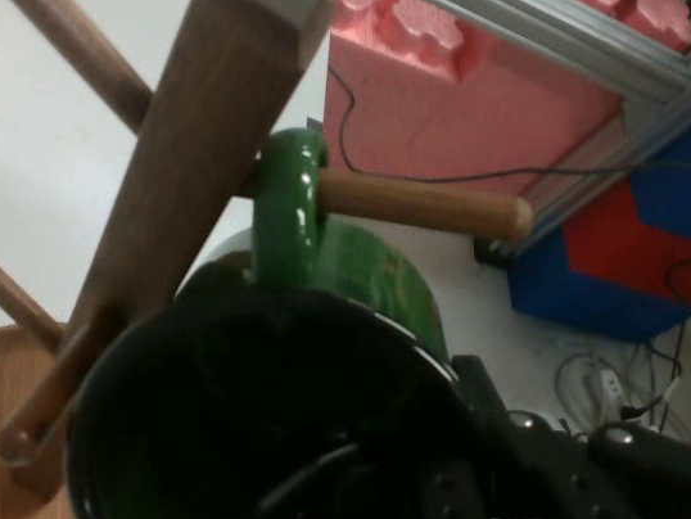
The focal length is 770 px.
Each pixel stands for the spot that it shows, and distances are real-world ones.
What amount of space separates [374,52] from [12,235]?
739 mm

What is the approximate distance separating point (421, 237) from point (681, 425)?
1.902ft

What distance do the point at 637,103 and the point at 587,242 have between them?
240mm

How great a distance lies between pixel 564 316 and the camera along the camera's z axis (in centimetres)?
139.2

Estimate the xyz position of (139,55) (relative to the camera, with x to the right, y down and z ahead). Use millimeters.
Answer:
(-143, -142, 535)

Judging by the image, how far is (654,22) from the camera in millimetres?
1090

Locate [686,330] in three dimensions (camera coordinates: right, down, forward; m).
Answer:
(0.672, 0.140, 1.571)

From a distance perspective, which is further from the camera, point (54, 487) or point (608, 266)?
point (608, 266)

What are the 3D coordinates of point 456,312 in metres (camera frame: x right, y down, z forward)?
(0.189, 0.091, 1.334)

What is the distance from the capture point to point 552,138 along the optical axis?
1.216 meters

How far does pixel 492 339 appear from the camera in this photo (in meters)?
1.335

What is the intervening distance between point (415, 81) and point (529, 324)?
1.675 feet

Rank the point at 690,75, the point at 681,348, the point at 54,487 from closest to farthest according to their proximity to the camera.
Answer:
the point at 54,487, the point at 690,75, the point at 681,348

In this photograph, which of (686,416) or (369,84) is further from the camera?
(686,416)

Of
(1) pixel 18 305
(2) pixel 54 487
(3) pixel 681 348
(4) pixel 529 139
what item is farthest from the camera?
(3) pixel 681 348

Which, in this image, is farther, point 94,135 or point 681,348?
point 681,348

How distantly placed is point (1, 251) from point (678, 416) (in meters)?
1.320

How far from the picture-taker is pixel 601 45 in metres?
1.006

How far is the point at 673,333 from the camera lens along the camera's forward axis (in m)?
1.538

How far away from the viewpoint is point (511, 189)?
1.321 meters

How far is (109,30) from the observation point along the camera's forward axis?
1.755ft

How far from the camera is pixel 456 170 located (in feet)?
4.202

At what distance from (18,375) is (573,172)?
0.976m
